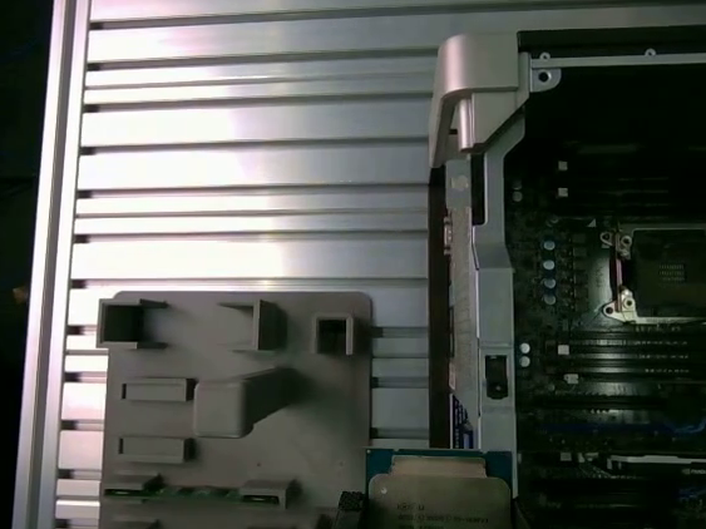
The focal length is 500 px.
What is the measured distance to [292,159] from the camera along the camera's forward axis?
1.387ft

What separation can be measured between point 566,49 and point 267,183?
0.257 m

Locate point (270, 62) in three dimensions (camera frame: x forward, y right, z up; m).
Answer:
(0.437, -0.071, 0.175)

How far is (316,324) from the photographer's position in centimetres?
35.6

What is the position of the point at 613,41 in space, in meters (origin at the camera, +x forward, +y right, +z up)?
(0.233, 0.123, 0.105)

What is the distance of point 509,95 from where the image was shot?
0.239 meters

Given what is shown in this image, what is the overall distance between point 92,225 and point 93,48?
6.43 inches

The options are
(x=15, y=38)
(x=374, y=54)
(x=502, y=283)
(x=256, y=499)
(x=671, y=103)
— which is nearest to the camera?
(x=502, y=283)

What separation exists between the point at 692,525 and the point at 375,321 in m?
0.260

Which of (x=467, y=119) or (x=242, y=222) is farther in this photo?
(x=242, y=222)

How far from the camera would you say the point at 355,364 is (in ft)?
1.272

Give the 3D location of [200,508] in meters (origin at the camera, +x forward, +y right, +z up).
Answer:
(0.379, -0.119, -0.189)

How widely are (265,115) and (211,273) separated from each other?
5.59 inches

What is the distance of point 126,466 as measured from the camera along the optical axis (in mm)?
390

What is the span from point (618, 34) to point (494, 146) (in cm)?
7.6

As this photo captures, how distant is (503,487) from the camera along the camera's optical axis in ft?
0.450

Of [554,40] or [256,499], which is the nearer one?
[554,40]

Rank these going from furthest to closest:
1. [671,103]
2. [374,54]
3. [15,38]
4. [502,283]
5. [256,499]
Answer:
[15,38]
[374,54]
[256,499]
[671,103]
[502,283]

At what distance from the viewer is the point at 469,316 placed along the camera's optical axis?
0.241 m

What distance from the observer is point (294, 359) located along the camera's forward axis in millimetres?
392

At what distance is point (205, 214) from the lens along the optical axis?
426 mm

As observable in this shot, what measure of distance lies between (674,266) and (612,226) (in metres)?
0.051

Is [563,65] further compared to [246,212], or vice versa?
[246,212]
